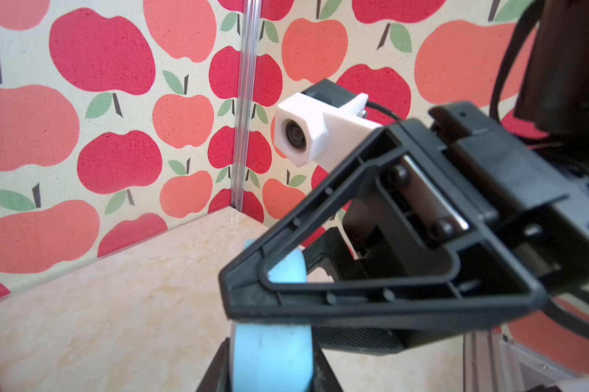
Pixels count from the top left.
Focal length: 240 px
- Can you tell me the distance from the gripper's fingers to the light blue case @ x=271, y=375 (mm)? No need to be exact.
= 22
